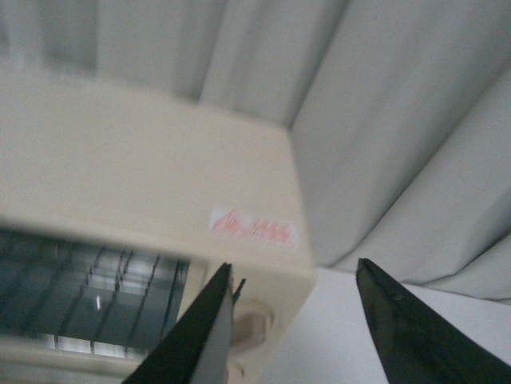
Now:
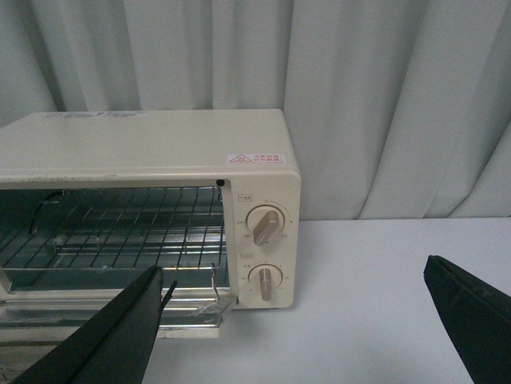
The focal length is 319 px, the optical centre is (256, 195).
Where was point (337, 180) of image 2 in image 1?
[325, 225]
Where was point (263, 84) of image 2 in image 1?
[276, 90]
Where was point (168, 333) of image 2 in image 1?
out of view
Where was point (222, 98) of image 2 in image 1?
[216, 91]
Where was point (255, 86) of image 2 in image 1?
[266, 90]
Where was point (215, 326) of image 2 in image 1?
out of view
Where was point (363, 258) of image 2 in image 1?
[331, 326]
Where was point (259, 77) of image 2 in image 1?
[274, 79]
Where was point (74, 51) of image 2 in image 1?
out of view
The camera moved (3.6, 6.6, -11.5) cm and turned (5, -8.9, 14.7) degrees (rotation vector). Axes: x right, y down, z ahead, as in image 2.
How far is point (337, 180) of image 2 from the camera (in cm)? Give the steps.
In image 1: (325, 225)
Lens distortion: small
With the camera's turn undone = (325, 225) rotated by (-5, 8.9, -14.7) degrees = (389, 229)
Shift in x = 389 - 337 = 52 px
Pixels from centre = 389 - 256 = 133 px
Depth = (focal length * move right - pixels from centre * move ahead) / shift = (319 * 3.6 - 133 * (-11.5)) / 52 = (1148.4 - (-1529.5)) / 52 = 2677.9 / 52 = 51.5 cm
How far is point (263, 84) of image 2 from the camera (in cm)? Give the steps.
In image 1: (276, 90)
Lens distortion: small
With the camera's turn undone = (276, 90) rotated by (-5, 8.9, -14.7) degrees = (301, 111)
Shift in x = 301 - 263 = 38 px
Pixels from centre = 301 - 256 = 45 px
Depth = (focal length * move right - pixels from centre * move ahead) / shift = (319 * 3.6 - 45 * (-11.5)) / 38 = (1148.4 - (-517.5)) / 38 = 1665.9 / 38 = 43.8 cm
